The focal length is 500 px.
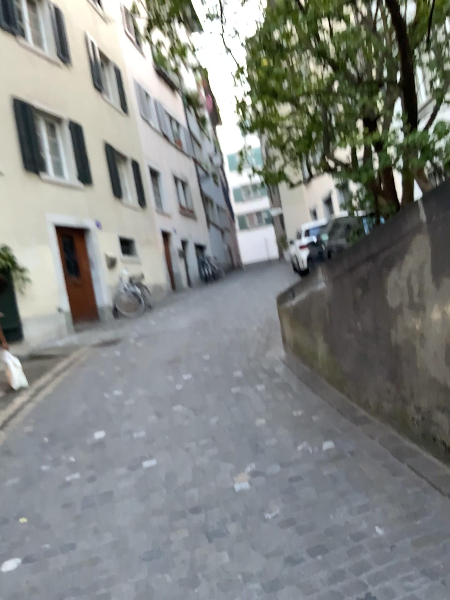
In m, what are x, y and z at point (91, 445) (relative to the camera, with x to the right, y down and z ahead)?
(-1.04, 1.19, 3.95)

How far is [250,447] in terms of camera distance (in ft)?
11.1

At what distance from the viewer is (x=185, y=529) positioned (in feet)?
8.56

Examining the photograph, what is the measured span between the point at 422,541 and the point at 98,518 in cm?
175

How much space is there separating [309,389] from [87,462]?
6.16 feet

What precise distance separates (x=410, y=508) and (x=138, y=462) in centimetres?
184

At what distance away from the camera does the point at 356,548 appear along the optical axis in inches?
86.6

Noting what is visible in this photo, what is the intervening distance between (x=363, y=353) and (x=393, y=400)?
0.47 meters

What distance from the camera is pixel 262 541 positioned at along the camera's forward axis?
238cm

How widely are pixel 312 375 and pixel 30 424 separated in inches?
106

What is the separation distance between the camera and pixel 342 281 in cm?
391

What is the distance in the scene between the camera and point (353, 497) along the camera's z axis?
2.59 metres

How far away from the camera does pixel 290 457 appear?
3.14 meters

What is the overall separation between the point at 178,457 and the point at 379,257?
1897 mm

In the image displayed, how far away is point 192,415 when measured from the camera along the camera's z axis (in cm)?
424

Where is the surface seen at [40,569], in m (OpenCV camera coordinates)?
(-0.92, 1.38, 2.51)

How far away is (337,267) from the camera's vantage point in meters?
4.06

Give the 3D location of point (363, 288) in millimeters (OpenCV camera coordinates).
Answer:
(971, -36, 3504)
